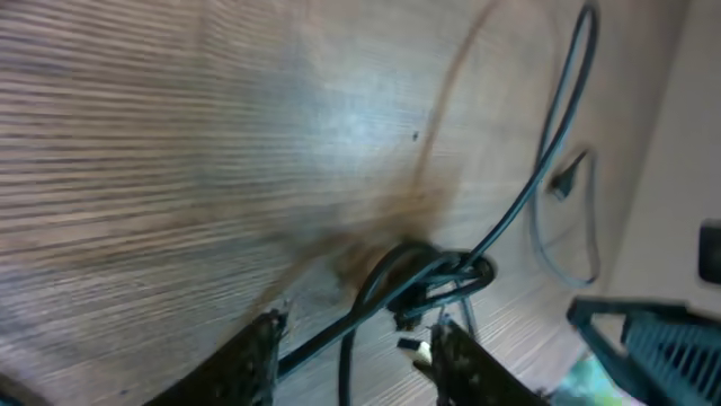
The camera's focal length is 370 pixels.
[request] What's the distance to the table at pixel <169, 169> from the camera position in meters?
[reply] 0.117
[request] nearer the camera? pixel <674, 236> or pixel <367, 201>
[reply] pixel <367, 201>
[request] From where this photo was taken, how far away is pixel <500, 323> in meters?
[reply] 0.377
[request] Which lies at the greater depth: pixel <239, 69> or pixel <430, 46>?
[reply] pixel <430, 46>
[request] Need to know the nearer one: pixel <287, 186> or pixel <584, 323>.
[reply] pixel <287, 186>
